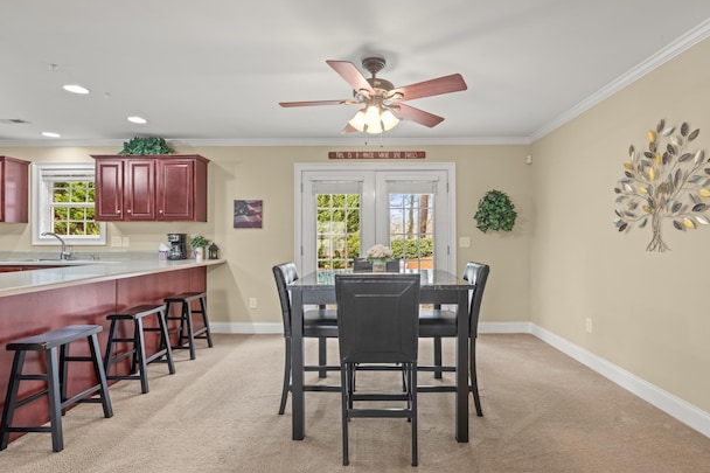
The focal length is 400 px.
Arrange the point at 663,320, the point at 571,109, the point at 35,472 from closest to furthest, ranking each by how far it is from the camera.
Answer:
the point at 35,472 → the point at 663,320 → the point at 571,109

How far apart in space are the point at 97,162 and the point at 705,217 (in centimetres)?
578

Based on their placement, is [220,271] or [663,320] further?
[220,271]

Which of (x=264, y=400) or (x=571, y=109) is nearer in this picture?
(x=264, y=400)

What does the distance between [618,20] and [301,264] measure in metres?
3.86

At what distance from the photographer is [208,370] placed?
3.63 metres

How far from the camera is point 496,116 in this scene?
13.8ft

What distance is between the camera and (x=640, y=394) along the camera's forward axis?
298 centimetres

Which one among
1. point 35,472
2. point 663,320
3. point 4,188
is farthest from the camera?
point 4,188

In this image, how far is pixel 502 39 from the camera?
2.60 m

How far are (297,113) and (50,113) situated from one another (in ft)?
8.23

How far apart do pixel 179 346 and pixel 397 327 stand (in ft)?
10.3

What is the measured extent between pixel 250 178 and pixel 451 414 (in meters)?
3.68

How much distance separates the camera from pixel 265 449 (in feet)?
7.40

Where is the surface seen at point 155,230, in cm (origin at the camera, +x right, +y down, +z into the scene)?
(-254, -7, 512)

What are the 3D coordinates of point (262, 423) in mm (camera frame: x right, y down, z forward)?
(-596, 1200, 2576)

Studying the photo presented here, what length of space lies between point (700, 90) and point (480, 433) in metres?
2.52

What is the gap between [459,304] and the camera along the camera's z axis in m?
2.38

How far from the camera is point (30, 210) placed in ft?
16.9

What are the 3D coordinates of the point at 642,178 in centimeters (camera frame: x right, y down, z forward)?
(213, -43, 298)

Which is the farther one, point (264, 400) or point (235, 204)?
point (235, 204)

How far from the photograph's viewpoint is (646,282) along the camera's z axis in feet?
9.75

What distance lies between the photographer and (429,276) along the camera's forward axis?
3066 mm
